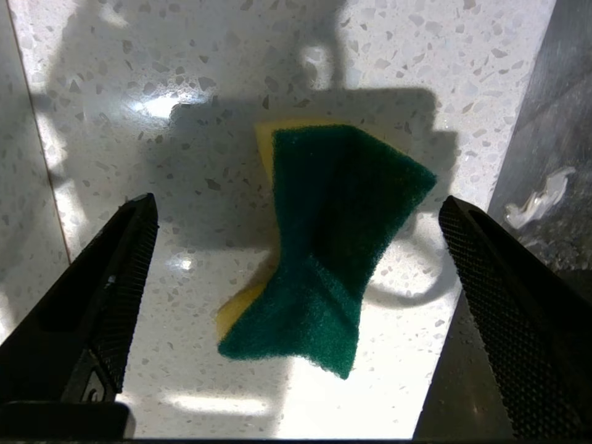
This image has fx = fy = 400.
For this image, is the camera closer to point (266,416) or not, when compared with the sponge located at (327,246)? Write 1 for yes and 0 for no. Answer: 0
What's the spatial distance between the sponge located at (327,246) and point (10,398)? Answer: 99 millimetres.
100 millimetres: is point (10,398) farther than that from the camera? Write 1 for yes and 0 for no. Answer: 0
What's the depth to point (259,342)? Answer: 153 millimetres.
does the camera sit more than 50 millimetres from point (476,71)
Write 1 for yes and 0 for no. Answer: 1
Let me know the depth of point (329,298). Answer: 149 millimetres.
